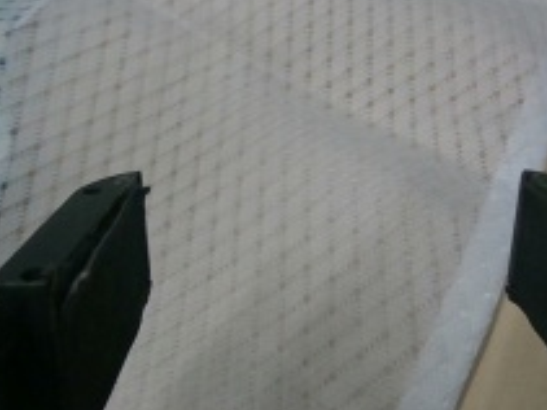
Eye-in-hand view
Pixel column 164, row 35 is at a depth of 0.176 metres.
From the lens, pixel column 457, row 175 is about 0.153 metres away.
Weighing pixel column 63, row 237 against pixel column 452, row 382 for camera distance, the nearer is pixel column 63, row 237.
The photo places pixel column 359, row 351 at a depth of 0.133 metres.
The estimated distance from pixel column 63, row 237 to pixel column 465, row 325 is 0.097 metres.
